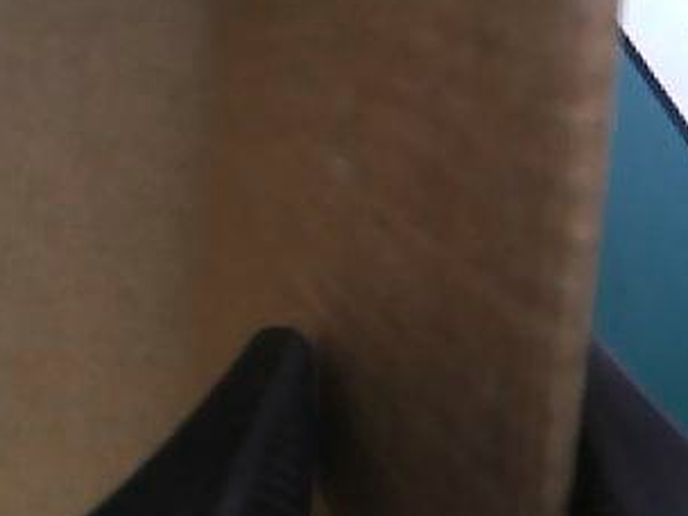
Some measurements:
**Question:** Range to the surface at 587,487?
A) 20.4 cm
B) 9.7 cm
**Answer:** B) 9.7 cm

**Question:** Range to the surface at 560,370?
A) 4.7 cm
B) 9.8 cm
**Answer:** B) 9.8 cm

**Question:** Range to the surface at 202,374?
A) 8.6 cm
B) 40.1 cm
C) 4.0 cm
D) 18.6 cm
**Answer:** D) 18.6 cm

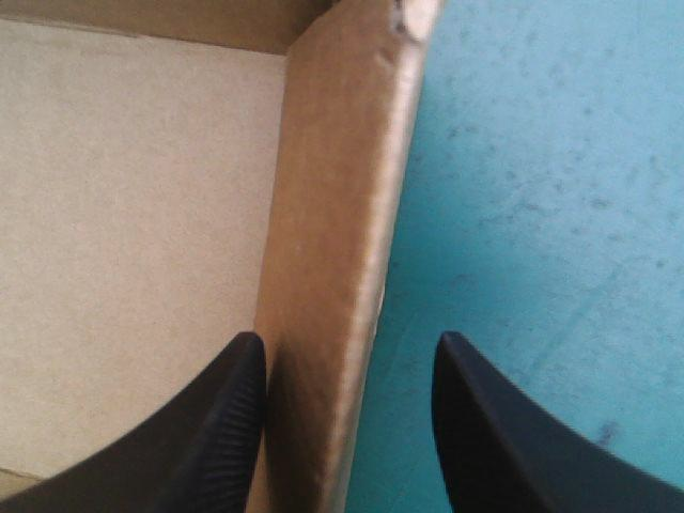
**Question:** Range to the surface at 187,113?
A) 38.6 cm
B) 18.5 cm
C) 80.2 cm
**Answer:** B) 18.5 cm

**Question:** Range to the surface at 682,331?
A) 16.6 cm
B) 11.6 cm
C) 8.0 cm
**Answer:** A) 16.6 cm

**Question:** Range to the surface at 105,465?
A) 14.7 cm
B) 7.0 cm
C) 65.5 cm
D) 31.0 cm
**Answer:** B) 7.0 cm

